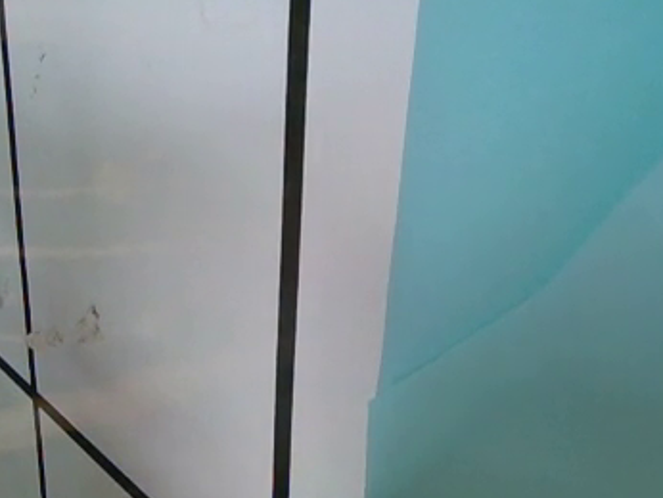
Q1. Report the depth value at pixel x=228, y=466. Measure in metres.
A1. about 0.120m

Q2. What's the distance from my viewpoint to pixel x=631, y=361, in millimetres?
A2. about 64mm

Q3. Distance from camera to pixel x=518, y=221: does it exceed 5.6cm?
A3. yes

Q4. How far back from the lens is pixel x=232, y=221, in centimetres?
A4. about 10.9cm

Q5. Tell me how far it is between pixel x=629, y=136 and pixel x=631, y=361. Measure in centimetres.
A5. about 1.9cm

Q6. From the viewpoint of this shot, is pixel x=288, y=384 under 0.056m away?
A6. no

